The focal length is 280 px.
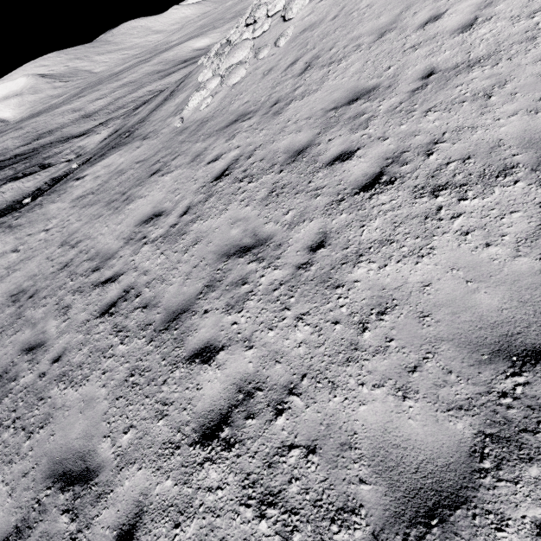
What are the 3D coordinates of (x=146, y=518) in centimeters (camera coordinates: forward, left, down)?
(308, 138, 276)

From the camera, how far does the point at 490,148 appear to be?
3721 mm

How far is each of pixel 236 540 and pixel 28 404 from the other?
5179mm

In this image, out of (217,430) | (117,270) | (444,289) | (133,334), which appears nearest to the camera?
(444,289)

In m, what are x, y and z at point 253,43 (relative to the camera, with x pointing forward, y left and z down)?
(11.77, 0.71, -9.62)

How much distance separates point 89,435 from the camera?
4.17 metres

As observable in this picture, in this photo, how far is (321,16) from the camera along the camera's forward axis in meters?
9.47

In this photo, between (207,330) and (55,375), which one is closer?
(207,330)

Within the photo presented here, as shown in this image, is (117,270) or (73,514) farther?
(117,270)

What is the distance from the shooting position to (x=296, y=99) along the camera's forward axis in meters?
7.40

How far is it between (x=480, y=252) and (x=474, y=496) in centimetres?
227

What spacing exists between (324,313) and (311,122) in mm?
4906

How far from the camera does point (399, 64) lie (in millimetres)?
5924

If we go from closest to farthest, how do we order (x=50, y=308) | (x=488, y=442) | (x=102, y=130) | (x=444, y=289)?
(x=488, y=442), (x=444, y=289), (x=50, y=308), (x=102, y=130)

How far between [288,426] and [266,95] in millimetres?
9258

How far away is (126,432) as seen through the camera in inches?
153

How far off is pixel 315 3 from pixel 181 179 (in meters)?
8.71

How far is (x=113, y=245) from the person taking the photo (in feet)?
26.3

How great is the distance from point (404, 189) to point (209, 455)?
4.29 m

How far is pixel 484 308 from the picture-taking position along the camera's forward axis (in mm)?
2731

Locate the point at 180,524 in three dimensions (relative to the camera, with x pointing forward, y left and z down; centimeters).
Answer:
(288, 94, 265)

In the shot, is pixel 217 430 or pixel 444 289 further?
pixel 217 430

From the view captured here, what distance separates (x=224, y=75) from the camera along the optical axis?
11.7 meters
